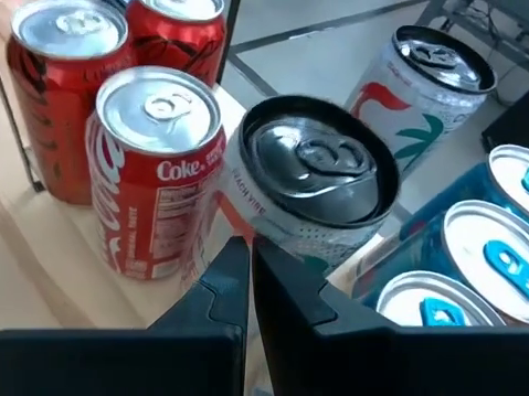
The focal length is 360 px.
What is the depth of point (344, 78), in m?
2.093
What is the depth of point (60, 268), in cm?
27.5
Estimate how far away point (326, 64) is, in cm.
213.5
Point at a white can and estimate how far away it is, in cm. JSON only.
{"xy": [425, 86], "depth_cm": 16.3}
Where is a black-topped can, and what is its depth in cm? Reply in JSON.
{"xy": [309, 185], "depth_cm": 11.3}
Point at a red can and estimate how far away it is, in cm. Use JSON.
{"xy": [69, 49], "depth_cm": 16.6}
